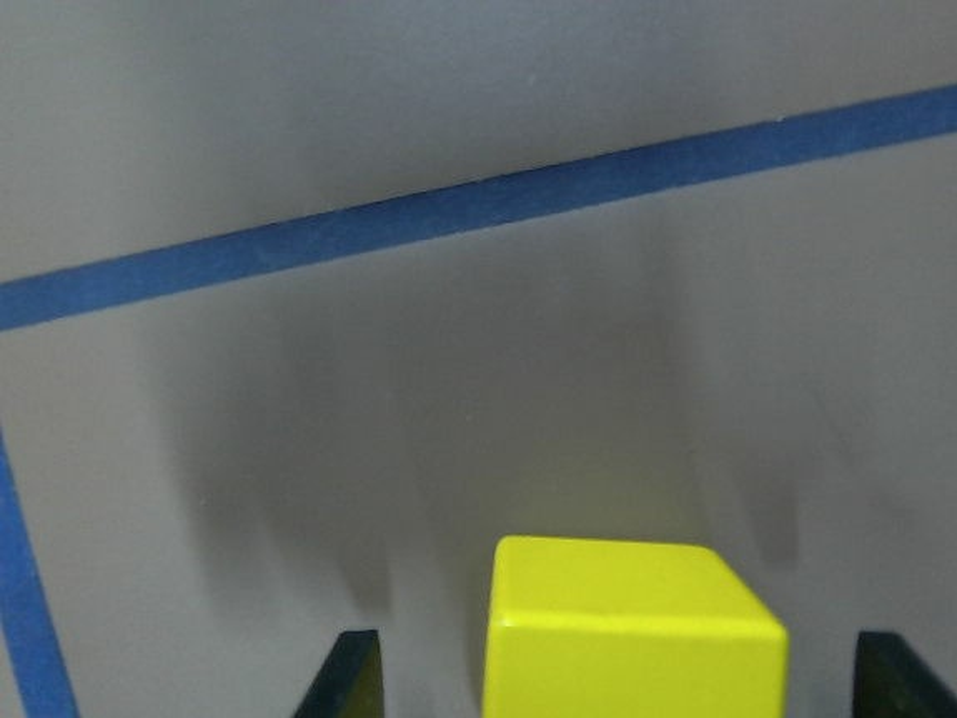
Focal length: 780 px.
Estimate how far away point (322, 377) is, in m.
0.173
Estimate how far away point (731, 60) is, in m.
0.168
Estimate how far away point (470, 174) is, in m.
0.168
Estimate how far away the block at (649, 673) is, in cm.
13.3
